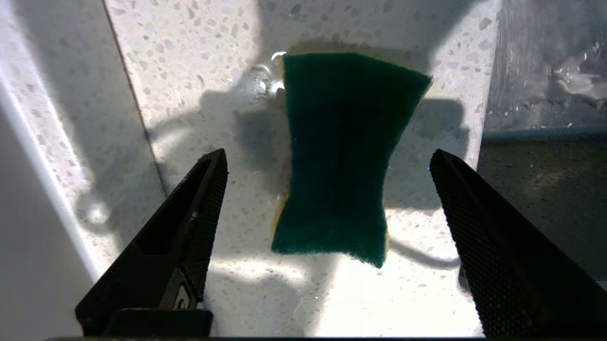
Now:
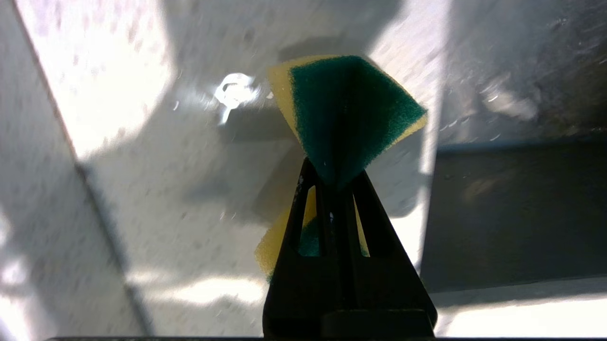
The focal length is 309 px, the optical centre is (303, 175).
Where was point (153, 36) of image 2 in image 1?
[211, 12]
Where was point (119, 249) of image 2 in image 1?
hidden
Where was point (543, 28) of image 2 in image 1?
out of view
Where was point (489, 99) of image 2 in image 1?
[565, 80]
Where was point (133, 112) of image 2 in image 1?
[192, 84]
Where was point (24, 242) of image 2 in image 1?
[104, 192]
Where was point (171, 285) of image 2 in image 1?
[221, 246]
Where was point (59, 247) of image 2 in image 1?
[129, 201]
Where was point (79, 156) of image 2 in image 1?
[148, 123]
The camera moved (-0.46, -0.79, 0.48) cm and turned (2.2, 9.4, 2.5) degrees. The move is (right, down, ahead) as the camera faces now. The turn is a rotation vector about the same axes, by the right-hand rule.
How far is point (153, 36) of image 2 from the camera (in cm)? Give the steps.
Same point in image 1: (211, 12)
Lens distortion: small
Corrected for the turn = (211, 12) rotated by (-2.2, -9.4, -2.5) degrees = (148, 22)
Disparity in y = 22 - 36 = -14 px
Pixels from centre = 22 - 175 = -153 px
Depth = (focal length × move down - pixels from centre × move ahead) / disparity = (309 × (-0.79) - (-153) × 0.48) / (-14) = (-244.11 - (-73.44)) / (-14) = -170.67 / (-14) = 12.2 cm
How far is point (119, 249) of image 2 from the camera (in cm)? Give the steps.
Same point in image 1: hidden, so can't triangulate
Estimated depth ≈ 15.6 cm
